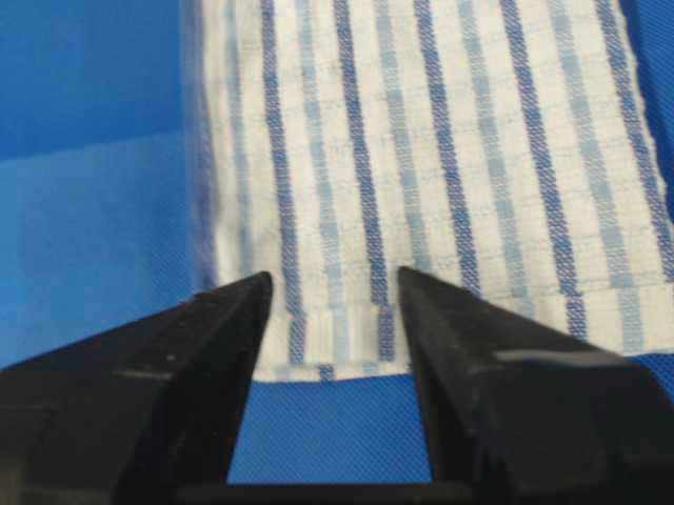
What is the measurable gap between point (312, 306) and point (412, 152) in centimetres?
5.6

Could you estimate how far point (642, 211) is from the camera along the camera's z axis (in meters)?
0.188

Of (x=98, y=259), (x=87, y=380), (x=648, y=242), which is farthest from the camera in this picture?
(x=98, y=259)

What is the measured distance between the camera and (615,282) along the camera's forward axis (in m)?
0.183

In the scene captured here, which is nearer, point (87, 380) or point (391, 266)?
point (87, 380)

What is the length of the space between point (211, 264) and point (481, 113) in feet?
0.311

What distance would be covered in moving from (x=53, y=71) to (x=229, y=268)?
0.107m

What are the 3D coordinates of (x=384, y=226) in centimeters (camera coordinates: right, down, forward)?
(1.6, -1.1, 20.4)

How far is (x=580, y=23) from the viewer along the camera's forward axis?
0.670ft

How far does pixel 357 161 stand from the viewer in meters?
0.209

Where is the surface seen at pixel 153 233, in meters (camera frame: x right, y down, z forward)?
(-0.059, -0.010, 0.226)

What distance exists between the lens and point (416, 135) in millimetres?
208

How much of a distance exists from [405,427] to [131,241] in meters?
0.109

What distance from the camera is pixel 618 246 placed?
0.186m

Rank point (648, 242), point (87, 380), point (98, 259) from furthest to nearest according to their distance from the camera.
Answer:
1. point (98, 259)
2. point (648, 242)
3. point (87, 380)

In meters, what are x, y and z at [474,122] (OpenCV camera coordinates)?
(0.042, -0.042, 0.205)

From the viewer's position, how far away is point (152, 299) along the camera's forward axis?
220 mm

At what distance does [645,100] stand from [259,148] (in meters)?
0.116

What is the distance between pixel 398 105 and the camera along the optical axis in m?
0.211

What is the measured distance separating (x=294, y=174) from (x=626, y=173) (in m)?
0.096

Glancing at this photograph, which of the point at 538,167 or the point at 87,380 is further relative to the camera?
the point at 538,167

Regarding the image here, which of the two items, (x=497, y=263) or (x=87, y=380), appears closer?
(x=87, y=380)

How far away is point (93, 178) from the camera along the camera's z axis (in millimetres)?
236
